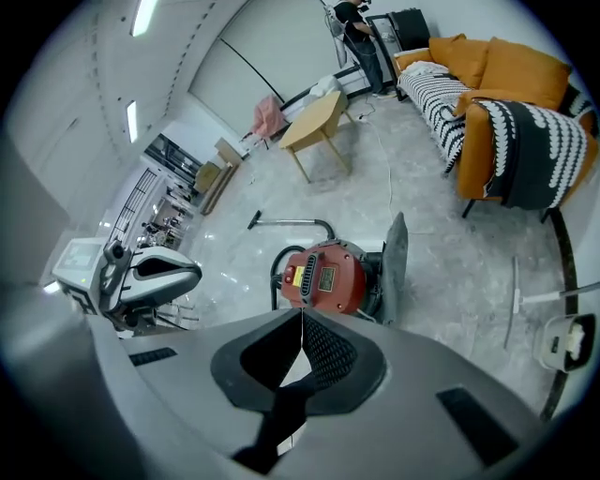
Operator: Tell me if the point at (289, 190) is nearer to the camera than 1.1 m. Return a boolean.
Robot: false
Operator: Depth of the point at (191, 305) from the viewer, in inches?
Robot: roughly 77.2 in
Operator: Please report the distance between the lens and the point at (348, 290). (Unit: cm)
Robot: roughly 30.5 cm
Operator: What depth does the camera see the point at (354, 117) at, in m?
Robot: roughly 1.420 m
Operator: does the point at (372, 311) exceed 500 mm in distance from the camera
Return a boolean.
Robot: false
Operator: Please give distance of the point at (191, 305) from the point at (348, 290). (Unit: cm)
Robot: roughly 275.3 cm
